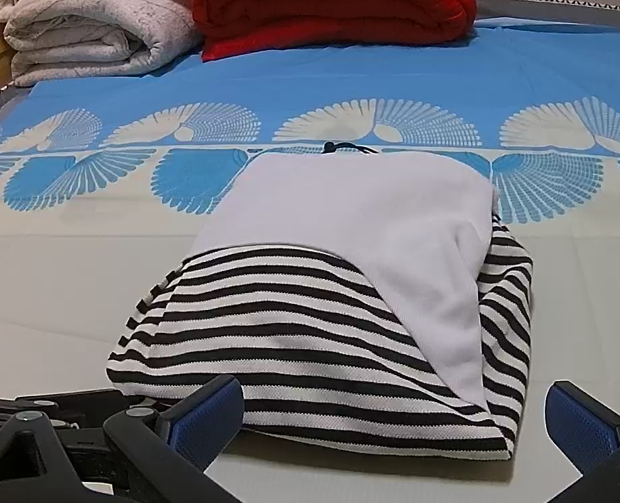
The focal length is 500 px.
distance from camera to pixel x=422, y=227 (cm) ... 35
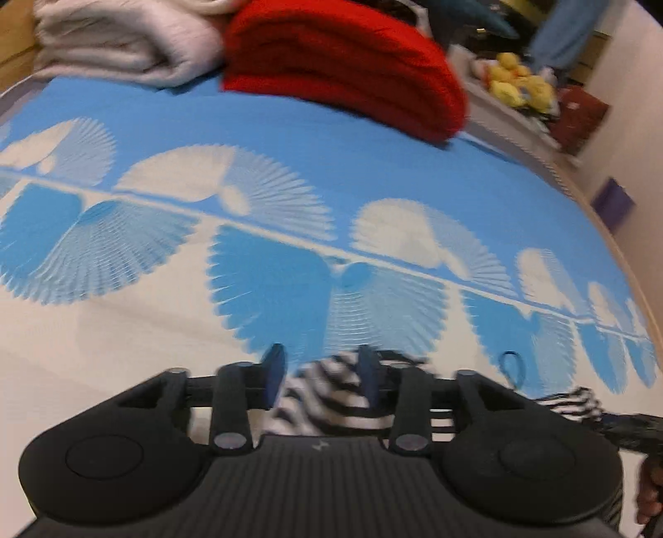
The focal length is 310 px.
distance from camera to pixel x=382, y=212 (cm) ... 40
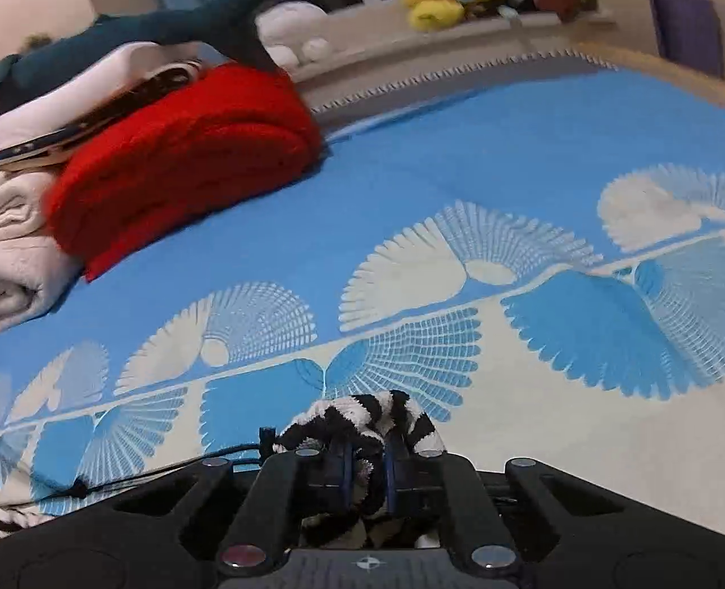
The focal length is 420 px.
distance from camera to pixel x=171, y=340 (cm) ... 48
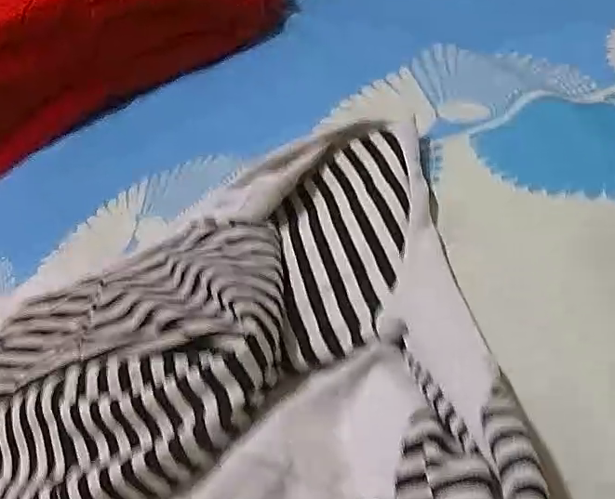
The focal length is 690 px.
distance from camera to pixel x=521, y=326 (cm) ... 36
